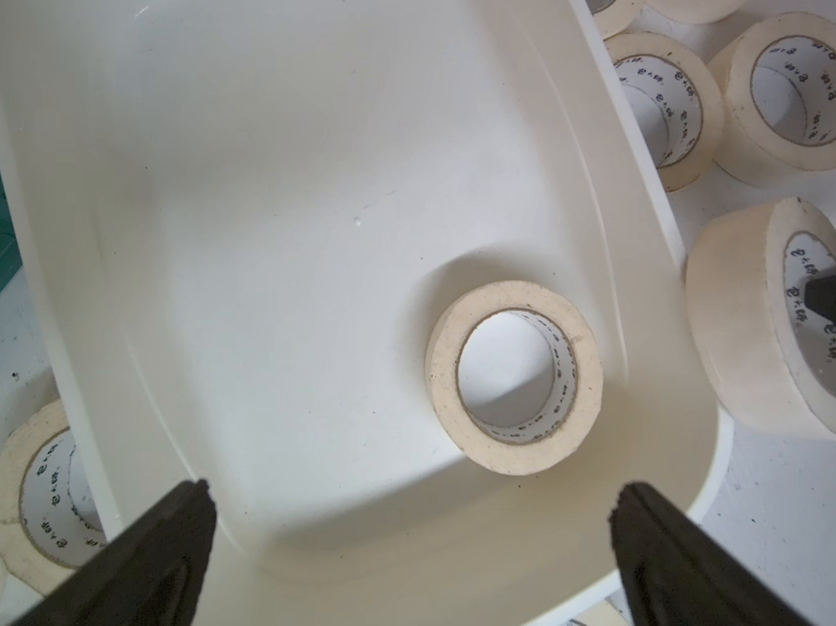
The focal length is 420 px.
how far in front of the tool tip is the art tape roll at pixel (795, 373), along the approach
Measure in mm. approx. 89 mm
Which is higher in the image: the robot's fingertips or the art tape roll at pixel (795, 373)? the art tape roll at pixel (795, 373)
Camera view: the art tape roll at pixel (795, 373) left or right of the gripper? right
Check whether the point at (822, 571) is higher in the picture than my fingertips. no
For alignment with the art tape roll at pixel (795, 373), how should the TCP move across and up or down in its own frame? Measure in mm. right 175 mm, then down 41 mm
